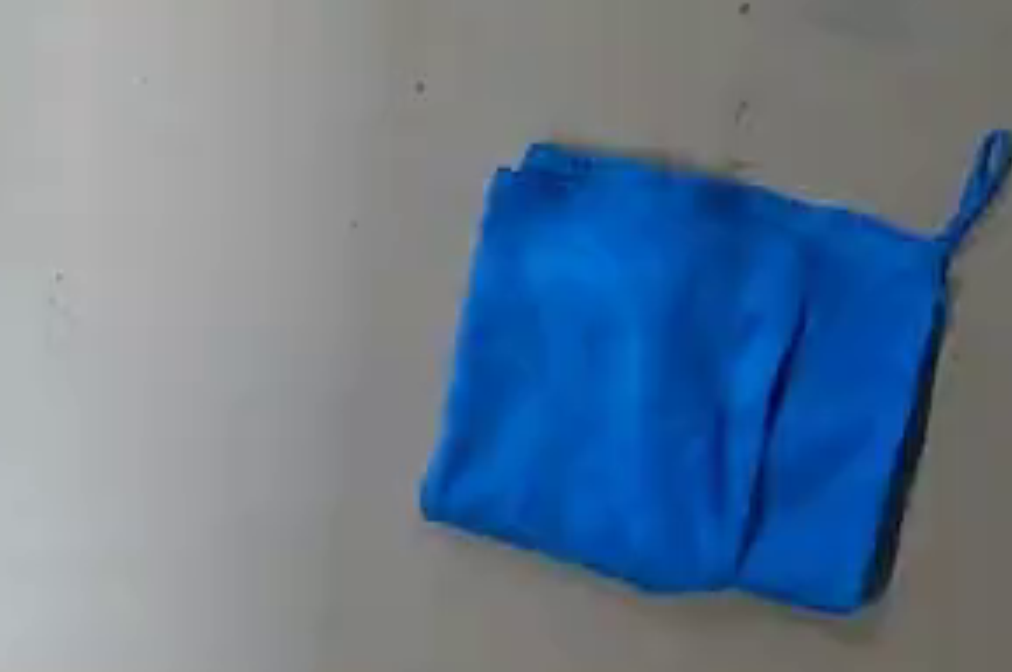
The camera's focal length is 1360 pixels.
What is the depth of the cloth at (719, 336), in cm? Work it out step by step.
True span ≈ 16.9 cm
Edges: (471, 281), (926, 382)
Apparent span = √((926 - 471)² + (382 - 281)²) = 466 px
Depth = focal length · true span / apparent span = 1360 · 16.9 / 466 = 49.3 cm
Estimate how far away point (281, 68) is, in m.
0.498
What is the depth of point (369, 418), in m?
0.512
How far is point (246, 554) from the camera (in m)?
0.521
